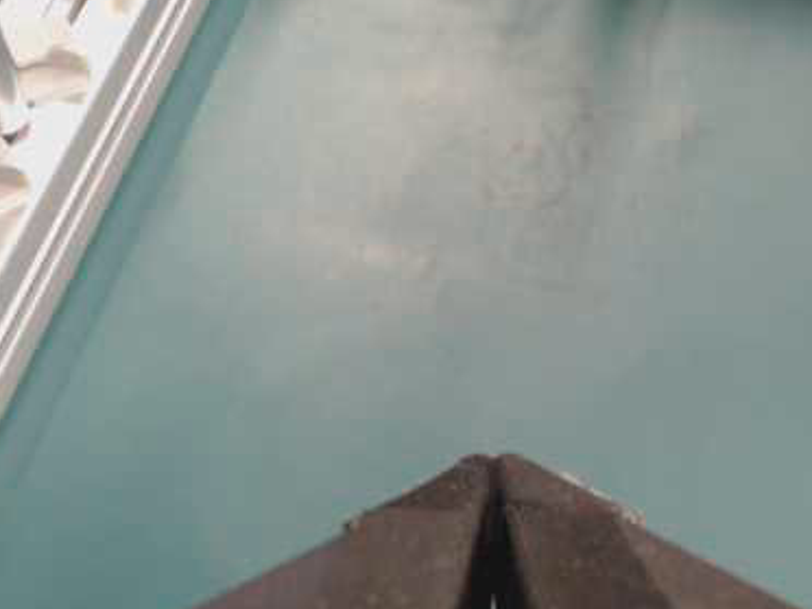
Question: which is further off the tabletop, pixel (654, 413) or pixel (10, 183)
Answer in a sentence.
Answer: Pixel (10, 183) is higher.

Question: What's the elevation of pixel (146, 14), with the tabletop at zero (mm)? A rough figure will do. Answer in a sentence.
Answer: Its height is 24 mm.

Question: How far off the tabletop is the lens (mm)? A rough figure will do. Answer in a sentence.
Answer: It's 240 mm up.

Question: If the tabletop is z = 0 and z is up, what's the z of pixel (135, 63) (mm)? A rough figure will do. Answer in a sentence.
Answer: Its height is 19 mm.

